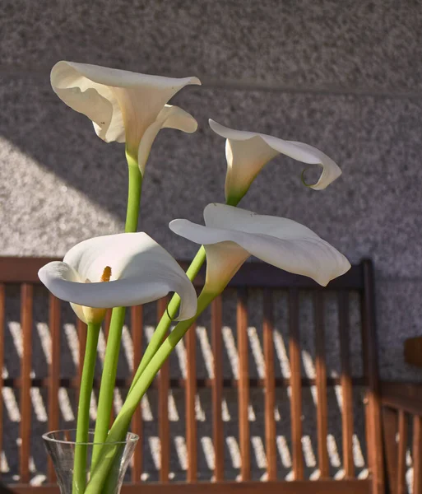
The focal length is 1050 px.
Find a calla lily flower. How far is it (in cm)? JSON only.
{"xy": [260, 243], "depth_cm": 80.8}
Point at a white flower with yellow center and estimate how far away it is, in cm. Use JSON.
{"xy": [117, 277], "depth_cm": 83.5}
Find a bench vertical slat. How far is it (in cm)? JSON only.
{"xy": [26, 379], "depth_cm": 225.2}
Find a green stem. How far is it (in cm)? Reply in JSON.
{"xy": [116, 323], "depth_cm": 93.6}
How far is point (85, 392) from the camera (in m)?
0.900
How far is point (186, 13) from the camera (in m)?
2.591
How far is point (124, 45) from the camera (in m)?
2.542
